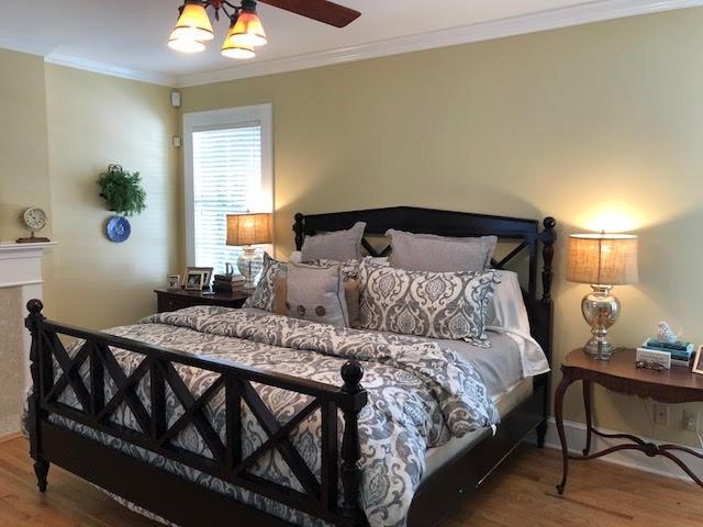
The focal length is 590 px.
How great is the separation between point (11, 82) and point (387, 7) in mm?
2452

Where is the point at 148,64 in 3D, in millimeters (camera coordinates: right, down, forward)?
(-1548, -1523, 4516)

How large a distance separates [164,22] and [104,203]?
1674mm

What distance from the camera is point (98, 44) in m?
3.94

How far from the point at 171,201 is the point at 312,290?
8.07 feet

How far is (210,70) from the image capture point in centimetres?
476

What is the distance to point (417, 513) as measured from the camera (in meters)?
2.04

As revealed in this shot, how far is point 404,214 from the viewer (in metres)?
3.89

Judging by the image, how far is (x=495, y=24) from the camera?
135 inches

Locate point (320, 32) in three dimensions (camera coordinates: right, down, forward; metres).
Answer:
(-0.19, -1.44, 3.67)

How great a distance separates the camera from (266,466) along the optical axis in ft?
6.58

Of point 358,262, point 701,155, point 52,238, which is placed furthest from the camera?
point 52,238

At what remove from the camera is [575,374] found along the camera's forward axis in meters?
2.85

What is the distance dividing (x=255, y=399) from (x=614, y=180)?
2298 mm

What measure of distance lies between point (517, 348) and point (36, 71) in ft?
11.5

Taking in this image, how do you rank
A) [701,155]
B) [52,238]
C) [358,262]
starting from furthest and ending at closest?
[52,238] → [358,262] → [701,155]

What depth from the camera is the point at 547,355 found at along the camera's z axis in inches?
134

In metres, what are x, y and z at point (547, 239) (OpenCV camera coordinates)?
(1.10, -0.13, 3.32)

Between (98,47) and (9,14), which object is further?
(98,47)

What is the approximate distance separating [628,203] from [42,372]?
3091 millimetres

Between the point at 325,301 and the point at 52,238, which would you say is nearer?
the point at 325,301

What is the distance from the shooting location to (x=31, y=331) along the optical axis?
2.86 meters
